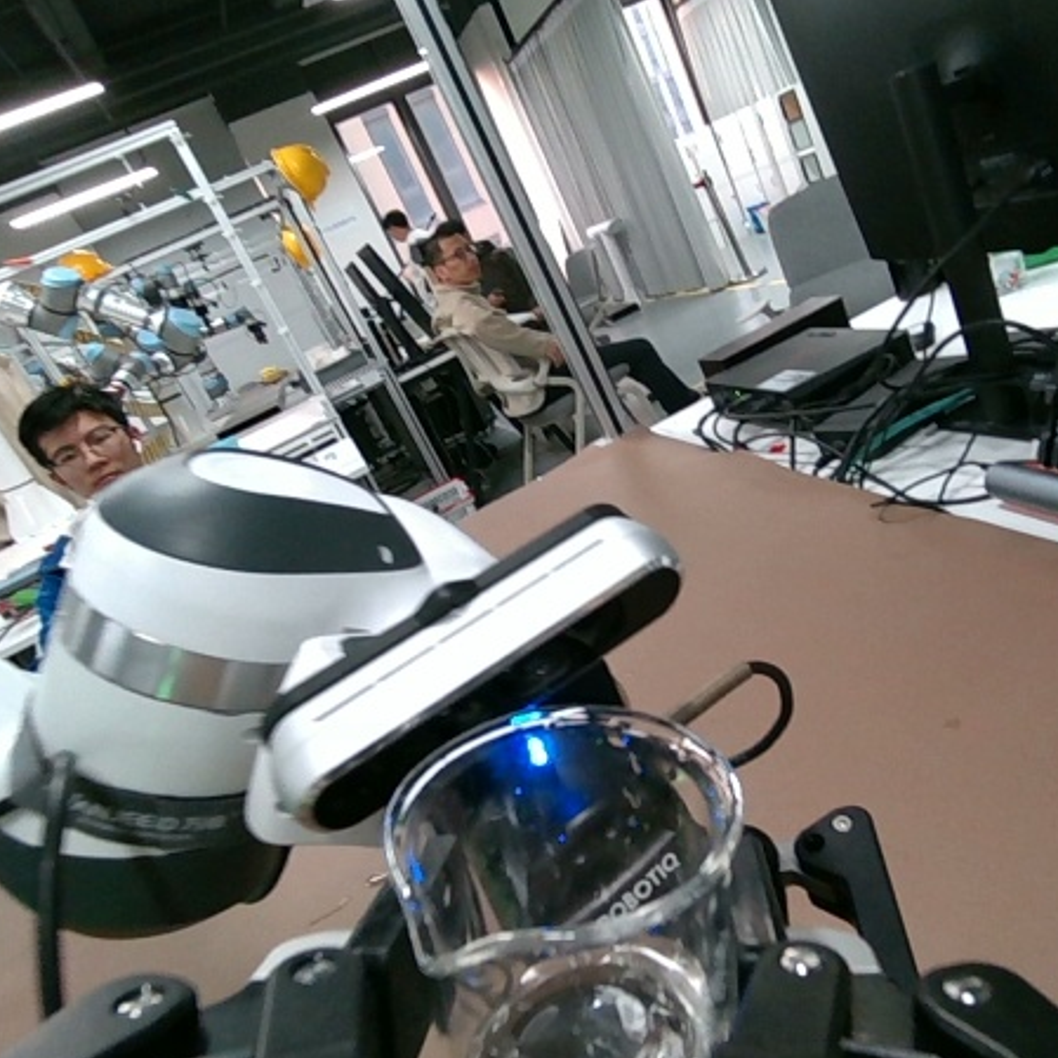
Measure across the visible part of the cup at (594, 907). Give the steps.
Actual size: about 4.7 cm
Endpoints: (404, 907), (729, 907)
Size in pixels = 729 - 404 = 325 px
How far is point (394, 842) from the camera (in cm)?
14.1
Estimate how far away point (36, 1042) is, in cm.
10.0
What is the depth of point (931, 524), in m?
0.74
